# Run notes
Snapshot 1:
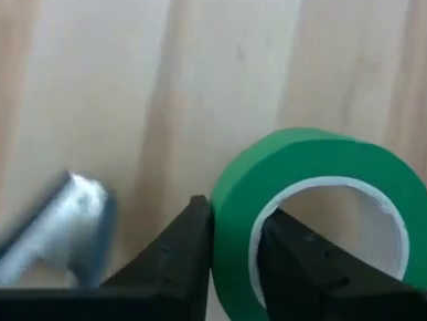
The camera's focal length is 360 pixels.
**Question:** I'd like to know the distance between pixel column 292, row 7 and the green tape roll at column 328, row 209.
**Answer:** 8.9 cm

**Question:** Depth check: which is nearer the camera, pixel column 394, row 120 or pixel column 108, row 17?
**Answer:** pixel column 108, row 17

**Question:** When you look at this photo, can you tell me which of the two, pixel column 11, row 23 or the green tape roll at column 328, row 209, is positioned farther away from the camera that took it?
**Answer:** the green tape roll at column 328, row 209

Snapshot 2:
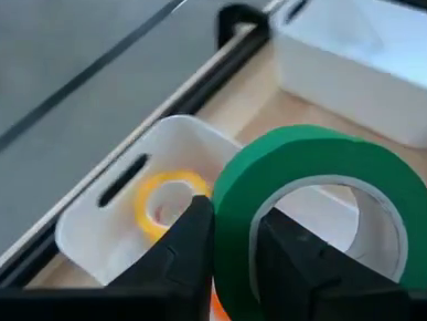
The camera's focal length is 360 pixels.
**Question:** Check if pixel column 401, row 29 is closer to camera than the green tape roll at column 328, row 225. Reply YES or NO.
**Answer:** NO

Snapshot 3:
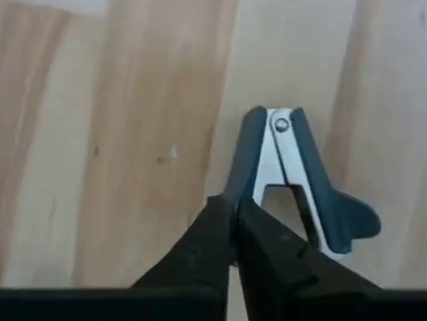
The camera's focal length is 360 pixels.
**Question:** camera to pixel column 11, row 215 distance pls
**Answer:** 13.9 cm

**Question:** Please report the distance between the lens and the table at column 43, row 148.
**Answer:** 13.6 cm

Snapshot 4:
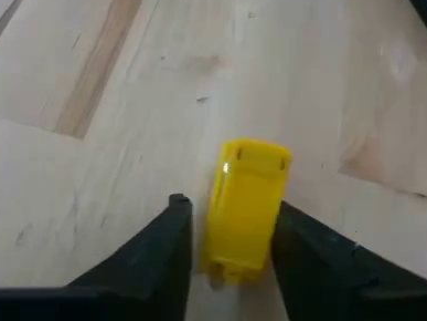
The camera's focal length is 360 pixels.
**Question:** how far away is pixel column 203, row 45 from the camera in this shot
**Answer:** 15.9 cm

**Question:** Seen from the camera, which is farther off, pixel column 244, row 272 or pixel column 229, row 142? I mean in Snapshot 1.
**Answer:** pixel column 229, row 142

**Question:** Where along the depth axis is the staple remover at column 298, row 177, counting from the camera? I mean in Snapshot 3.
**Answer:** 12.8 cm

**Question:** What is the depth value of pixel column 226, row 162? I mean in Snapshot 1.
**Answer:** 15.3 cm

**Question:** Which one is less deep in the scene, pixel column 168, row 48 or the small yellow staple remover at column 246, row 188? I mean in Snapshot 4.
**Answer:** the small yellow staple remover at column 246, row 188

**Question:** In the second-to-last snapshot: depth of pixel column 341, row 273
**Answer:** 6.4 cm

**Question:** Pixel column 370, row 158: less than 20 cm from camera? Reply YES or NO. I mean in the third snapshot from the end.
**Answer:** YES

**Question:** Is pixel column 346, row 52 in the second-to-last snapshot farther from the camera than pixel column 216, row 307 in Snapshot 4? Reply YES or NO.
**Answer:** YES

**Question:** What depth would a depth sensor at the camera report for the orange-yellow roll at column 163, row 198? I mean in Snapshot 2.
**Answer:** 30.6 cm

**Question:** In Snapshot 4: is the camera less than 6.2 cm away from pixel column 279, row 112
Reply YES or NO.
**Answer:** NO

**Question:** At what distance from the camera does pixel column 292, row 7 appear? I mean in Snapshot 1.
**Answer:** 15.4 cm

